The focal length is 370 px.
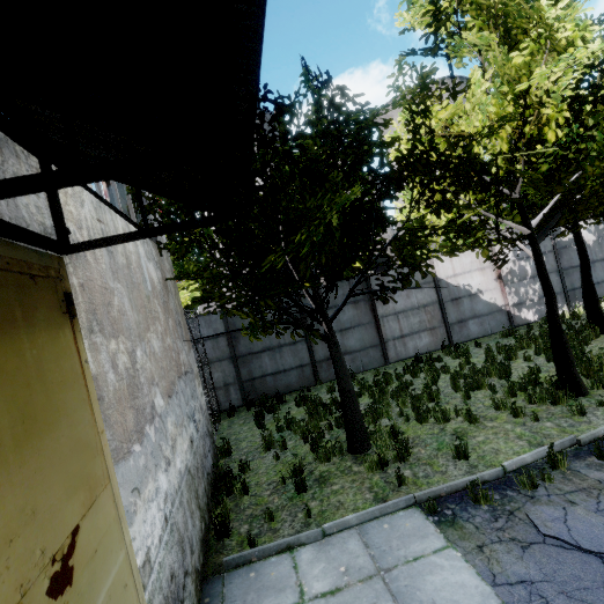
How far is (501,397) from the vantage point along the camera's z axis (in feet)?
30.0

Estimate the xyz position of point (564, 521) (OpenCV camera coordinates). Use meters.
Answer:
(3.26, 2.72, 4.75)

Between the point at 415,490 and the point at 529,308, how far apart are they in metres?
13.0

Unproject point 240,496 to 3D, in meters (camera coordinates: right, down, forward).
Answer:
(-1.21, 3.80, 7.33)

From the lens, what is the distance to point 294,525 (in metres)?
6.07

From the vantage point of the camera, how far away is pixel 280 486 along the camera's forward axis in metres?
7.40

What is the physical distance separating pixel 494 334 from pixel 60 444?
1642 cm

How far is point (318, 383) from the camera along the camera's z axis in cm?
1429

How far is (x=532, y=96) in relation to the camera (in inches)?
258

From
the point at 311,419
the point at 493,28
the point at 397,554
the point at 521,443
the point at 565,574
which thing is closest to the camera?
the point at 565,574

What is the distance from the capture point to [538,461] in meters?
6.24

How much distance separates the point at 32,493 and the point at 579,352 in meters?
11.9

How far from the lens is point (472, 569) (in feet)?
14.6

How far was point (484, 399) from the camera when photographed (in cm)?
926

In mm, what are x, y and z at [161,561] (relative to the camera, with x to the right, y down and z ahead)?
(-1451, 2673, 3868)

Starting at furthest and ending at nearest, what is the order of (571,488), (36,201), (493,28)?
(493,28) → (571,488) → (36,201)

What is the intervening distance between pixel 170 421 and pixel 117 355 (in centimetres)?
199

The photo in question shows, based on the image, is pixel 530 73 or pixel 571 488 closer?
pixel 571 488

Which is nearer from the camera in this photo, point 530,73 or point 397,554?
point 397,554

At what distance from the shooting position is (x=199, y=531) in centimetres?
574

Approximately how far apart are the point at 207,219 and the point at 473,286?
582 inches

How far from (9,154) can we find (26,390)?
179 cm

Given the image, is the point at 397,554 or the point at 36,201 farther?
the point at 397,554
